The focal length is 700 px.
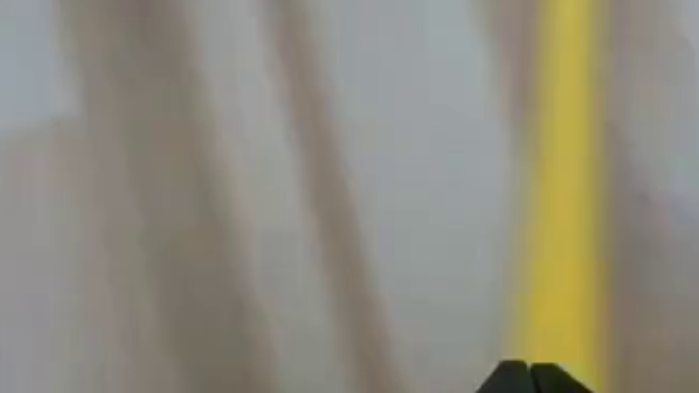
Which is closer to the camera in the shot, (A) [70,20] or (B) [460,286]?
(B) [460,286]

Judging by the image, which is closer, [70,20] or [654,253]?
[654,253]

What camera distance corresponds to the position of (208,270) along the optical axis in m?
0.151

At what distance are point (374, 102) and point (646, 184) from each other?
2.30 inches

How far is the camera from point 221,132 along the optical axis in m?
0.156

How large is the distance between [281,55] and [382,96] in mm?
23

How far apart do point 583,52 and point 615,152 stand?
22 mm

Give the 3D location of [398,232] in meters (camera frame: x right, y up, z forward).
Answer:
(0.010, -0.007, 0.145)

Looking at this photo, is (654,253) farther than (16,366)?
No

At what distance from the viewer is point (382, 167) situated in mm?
148

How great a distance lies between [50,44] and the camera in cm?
16.6

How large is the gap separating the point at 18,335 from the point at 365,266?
74 mm

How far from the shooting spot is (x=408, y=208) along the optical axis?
0.145 metres

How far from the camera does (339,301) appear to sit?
0.144 m

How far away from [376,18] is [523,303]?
0.220ft

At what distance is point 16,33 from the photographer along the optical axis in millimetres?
168

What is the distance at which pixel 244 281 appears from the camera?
0.149 metres

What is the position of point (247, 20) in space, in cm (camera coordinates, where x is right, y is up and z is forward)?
(-2.1, 3.7, 15.9)

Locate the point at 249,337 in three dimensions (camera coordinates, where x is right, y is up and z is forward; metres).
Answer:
(-0.020, -0.029, 0.147)

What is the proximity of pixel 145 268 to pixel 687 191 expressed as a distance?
11.2cm

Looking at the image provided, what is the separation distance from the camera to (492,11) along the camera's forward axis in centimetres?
14.9
